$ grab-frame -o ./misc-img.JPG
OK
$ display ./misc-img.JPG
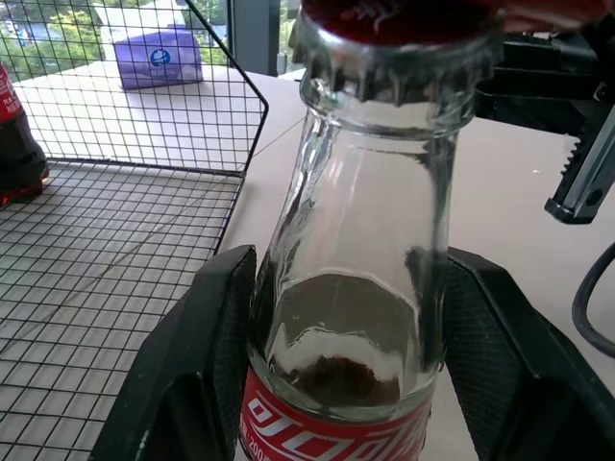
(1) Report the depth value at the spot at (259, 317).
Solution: 3.3 in.
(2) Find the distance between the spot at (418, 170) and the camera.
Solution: 2.8 in.
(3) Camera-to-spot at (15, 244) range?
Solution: 10.2 in.
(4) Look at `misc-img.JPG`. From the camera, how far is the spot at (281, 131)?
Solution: 16.8 in.
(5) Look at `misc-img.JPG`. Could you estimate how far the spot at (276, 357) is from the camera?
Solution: 3.2 in.
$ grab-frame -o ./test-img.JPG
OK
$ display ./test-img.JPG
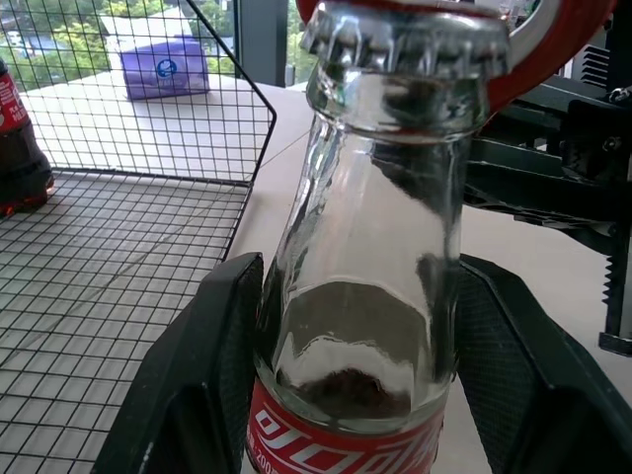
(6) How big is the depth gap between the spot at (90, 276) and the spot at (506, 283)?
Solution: 6.9 in.
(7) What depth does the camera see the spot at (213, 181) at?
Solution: 13.8 in.
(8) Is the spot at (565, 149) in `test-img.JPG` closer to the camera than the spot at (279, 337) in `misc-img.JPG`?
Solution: No.
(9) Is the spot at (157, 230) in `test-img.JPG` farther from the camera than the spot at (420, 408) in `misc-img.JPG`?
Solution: Yes.
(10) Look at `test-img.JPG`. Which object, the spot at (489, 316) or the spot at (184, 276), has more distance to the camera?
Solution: The spot at (184, 276).
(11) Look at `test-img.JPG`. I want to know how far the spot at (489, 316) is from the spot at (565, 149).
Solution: 2.3 in.
